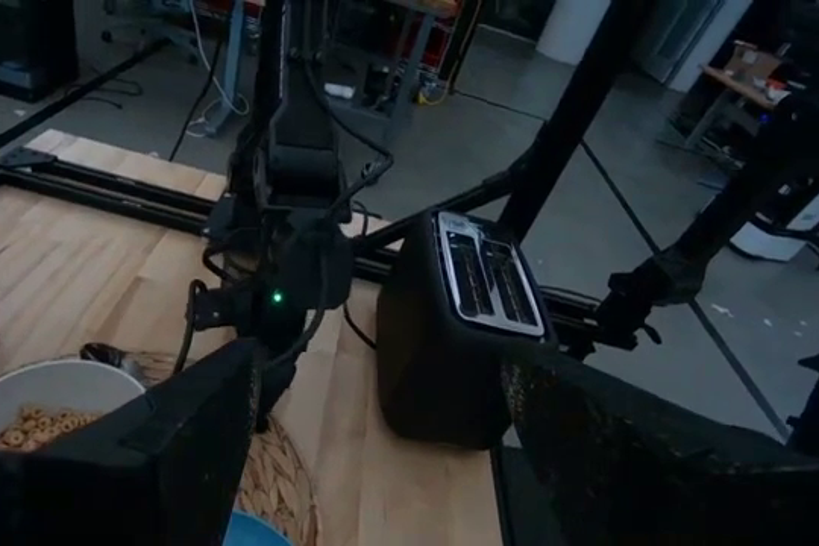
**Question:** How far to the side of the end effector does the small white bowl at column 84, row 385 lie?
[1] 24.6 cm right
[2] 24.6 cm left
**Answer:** [2]

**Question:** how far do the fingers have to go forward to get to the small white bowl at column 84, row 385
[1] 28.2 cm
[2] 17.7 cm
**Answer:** [1]

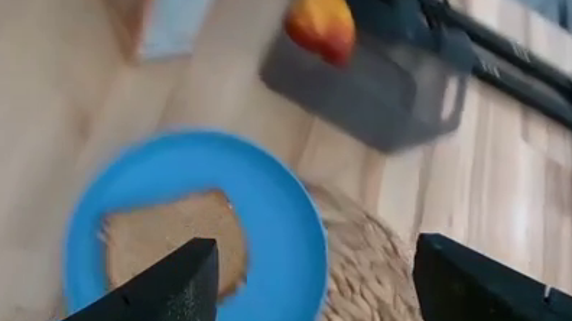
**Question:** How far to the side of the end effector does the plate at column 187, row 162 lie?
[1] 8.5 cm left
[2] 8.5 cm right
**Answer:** [1]

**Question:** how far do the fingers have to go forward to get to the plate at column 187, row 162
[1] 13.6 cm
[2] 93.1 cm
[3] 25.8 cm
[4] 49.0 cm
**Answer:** [3]

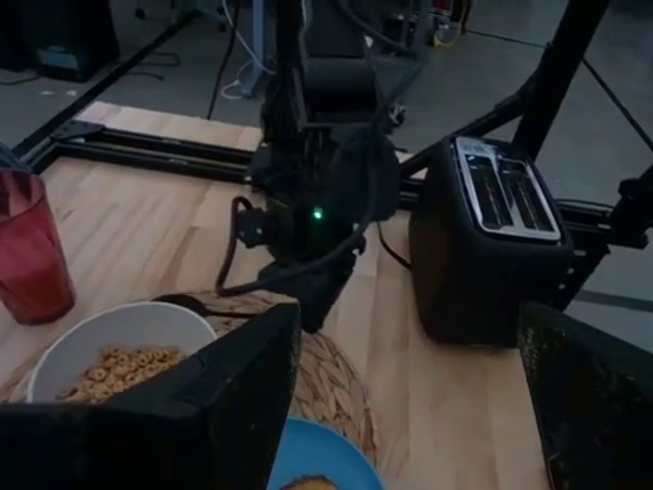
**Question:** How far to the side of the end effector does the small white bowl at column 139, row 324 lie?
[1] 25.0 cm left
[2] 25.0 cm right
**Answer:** [1]

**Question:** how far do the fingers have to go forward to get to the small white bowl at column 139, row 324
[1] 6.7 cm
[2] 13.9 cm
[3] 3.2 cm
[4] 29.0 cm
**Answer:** [4]

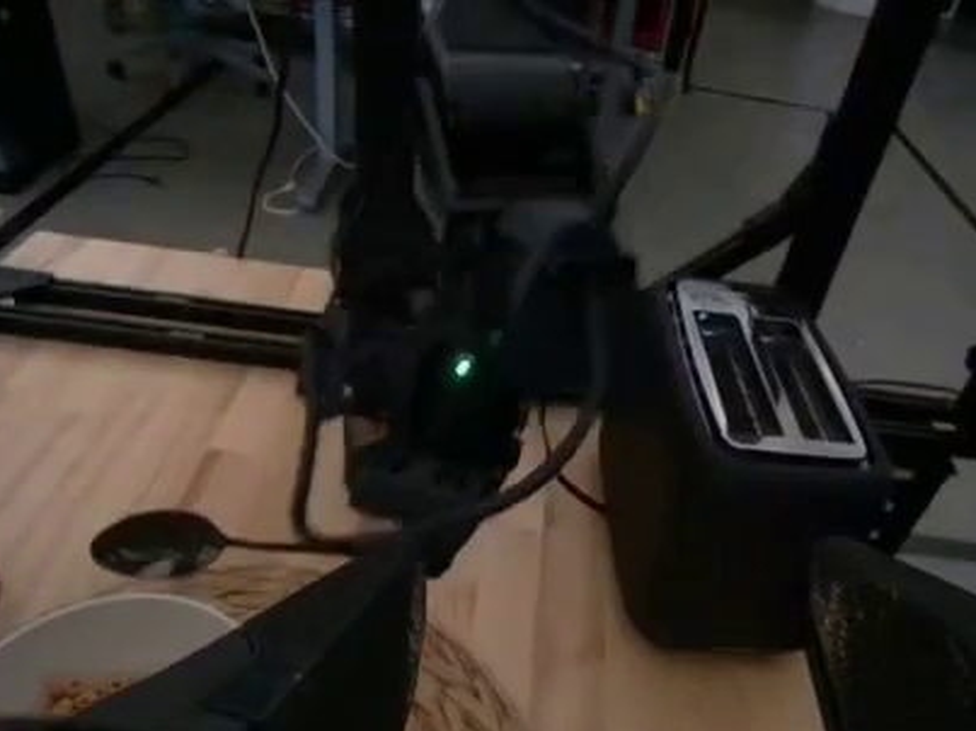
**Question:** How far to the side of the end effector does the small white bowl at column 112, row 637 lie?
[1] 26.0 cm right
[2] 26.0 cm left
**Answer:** [2]

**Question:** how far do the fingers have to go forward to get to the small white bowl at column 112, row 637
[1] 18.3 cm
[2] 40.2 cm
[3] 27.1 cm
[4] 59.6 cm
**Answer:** [3]

